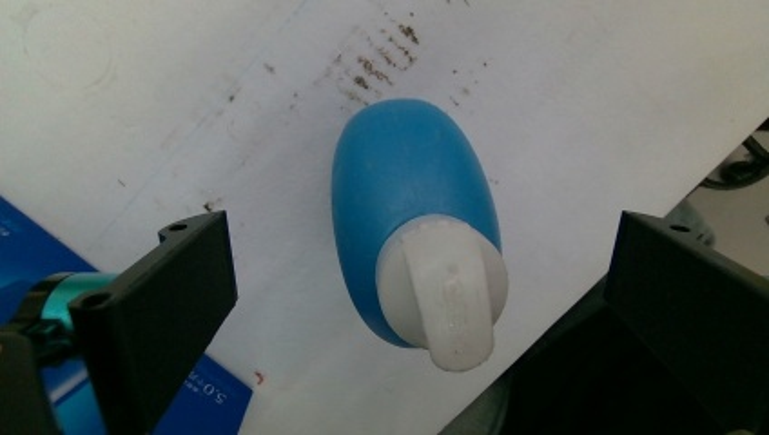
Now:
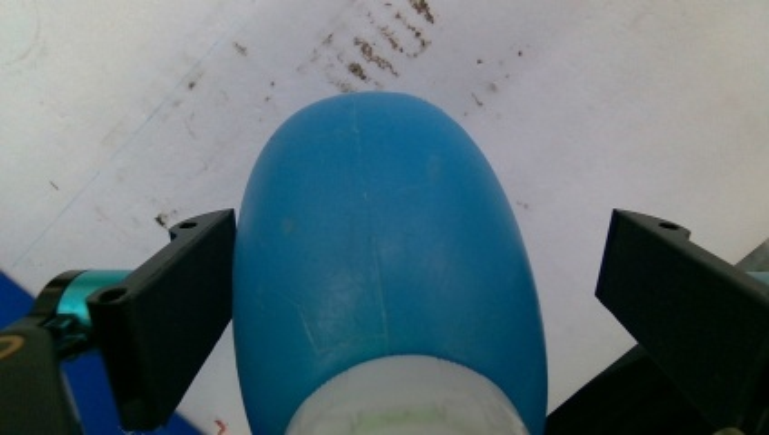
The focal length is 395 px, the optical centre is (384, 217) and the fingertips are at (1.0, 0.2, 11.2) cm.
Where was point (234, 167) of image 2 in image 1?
[266, 162]
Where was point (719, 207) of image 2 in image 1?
[644, 175]
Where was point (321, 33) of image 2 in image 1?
[332, 54]
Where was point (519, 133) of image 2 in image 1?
[488, 125]
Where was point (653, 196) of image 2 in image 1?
[594, 169]
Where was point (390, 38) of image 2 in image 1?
[386, 56]
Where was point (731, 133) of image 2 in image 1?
[648, 118]
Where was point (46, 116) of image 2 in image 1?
[116, 128]
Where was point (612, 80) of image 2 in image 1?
[555, 82]
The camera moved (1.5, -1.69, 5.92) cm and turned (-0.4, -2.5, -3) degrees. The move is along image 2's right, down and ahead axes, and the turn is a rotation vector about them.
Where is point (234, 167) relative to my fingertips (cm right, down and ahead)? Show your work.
Match in image 1: (266, 162)
Lens distortion: small
Without the rotation = (266, 162) rotated by (0.4, 2.5, 3) degrees = (287, 154)
Shift in x = 287 − 234 = 53 px
Pixels from centre = 287 − 384 = -97 px
Depth = (focal length × move right − pixels from centre × move ahead) ÷ shift = (395 × 1.5 − (-97) × 5.92) ÷ 53 = (592.5 − (-574.24)) ÷ 53 = 1166.74 ÷ 53 = 22.0 cm
Right of the camera = (x − centre x) × depth ÷ focal length = (234 − 384) × 22.0 ÷ 395 = -8.4 cm
Down from the camera = (y − centre y) × depth ÷ focal length = (167 − 217) × 22.0 ÷ 395 = -2.8 cm
Offset = (right, down, depth) − fingertips = (-8.4, -2.8, 22.0) − (1.0, 0.2, 11.2) = (-9.4, -3.0, 10.8) cm
Between the fingers? no
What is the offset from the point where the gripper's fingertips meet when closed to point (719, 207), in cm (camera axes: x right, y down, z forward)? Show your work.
Match in image 1: (644, 175)
Lens distortion: small
Without the rotation = (644, 175) rotated by (0.4, 2.5, 3) degrees = (672, 185)
Shift in x = 672 − 719 = -47 px
Pixels from centre = 672 − 384 = 288 px
Depth = (focal length × move right − pixels from centre × move ahead) ÷ shift = (395 × 1.5 − 288 × 5.92) ÷ (-47) = (592.5 − 1704.96) ÷ (-47) = -1112.46 ÷ (-47) = 23.7 cm
Right of the camera ≈ 20.3 cm
Down from the camera ≈ -0.6 cm
Offset = (right, down, depth) − fingertips = (20.3, -0.6, 23.7) − (1.0, 0.2, 11.2) = (19.3, -0.8, 12.5) cm
Between the fingers? no
